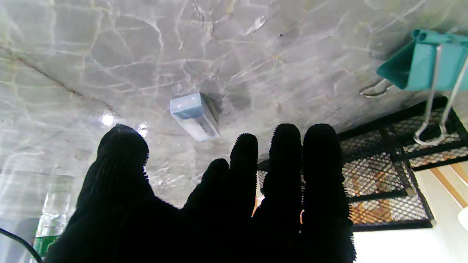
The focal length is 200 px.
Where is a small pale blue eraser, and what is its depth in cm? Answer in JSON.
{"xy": [191, 112], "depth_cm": 13.1}
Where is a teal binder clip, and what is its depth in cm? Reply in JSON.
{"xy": [428, 65], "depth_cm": 9.6}
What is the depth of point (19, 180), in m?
0.261
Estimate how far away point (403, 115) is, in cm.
17.6
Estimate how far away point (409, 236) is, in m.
0.371
